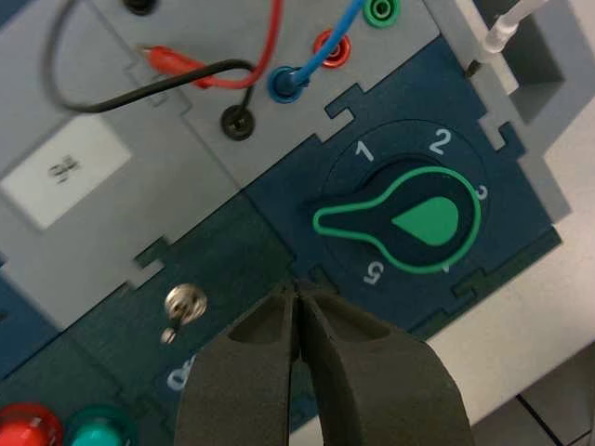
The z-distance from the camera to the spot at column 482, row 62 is 15.1 cm.
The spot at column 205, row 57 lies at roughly 15.2 cm from the camera.
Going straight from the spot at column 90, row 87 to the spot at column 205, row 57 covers 4.6 cm.
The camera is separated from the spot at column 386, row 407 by 7.1 cm.
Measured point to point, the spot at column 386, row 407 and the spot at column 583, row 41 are 17.8 cm apart.
